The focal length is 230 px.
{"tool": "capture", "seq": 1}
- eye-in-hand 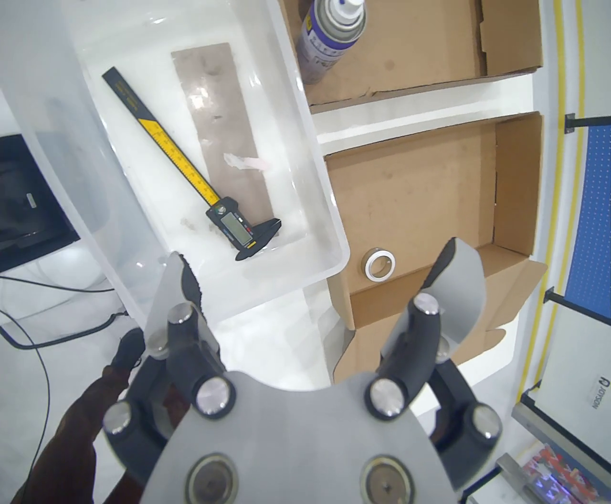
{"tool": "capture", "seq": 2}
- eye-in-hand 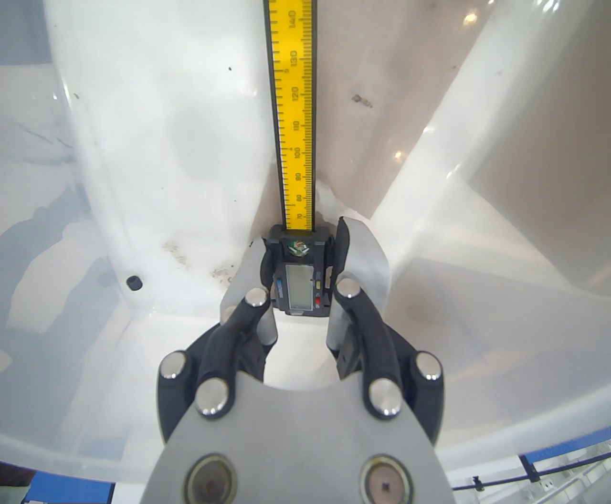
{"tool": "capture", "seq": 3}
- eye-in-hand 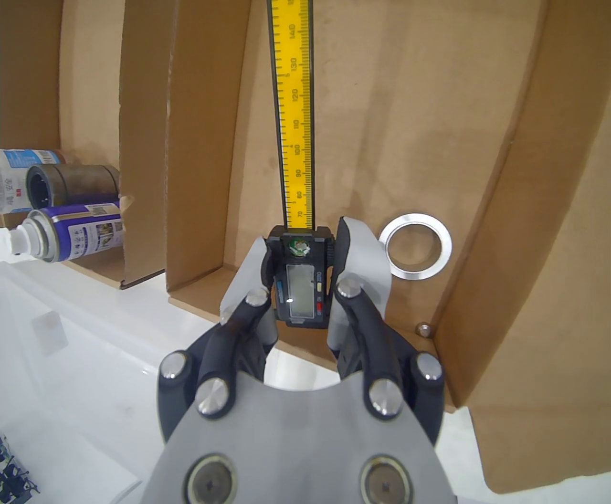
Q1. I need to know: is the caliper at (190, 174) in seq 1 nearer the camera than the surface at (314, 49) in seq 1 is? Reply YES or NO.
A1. NO

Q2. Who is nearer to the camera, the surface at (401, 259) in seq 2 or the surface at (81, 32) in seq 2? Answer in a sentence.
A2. Checking the surface at (401, 259) in seq 2 against the surface at (81, 32) in seq 2, the one with less depth is the surface at (81, 32) in seq 2.

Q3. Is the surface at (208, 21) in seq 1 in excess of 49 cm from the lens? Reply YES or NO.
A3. NO

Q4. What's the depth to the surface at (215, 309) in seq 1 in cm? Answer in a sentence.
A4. The depth at the surface at (215, 309) in seq 1 is 22.1 cm.

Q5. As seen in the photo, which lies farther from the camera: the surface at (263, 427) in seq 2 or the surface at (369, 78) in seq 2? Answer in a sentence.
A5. Comparing the surface at (263, 427) in seq 2 with the surface at (369, 78) in seq 2, the object at greater depth is the surface at (369, 78) in seq 2.

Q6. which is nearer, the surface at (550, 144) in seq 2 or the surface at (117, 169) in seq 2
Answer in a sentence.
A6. Between the surface at (117, 169) in seq 2 and the surface at (550, 144) in seq 2, the nearer to the camera turns out to be the surface at (550, 144) in seq 2.

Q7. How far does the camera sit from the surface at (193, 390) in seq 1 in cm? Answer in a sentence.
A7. In camera coordinates, the surface at (193, 390) in seq 1 has a depth of 6.2 cm.

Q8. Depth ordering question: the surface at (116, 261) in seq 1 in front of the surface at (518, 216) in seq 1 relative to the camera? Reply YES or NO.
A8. YES

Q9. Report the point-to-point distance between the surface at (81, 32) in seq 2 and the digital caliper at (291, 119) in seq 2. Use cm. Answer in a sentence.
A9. The Euclidean distance from the surface at (81, 32) in seq 2 to the digital caliper at (291, 119) in seq 2 measures 7.7 cm.

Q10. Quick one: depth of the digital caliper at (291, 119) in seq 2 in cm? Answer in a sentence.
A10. Relative to the camera, the digital caliper at (291, 119) in seq 2 sits at a depth of 7.8 cm.

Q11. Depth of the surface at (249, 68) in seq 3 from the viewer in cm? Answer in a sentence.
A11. Looking through the camera, the surface at (249, 68) in seq 3 is about 17.5 cm away.

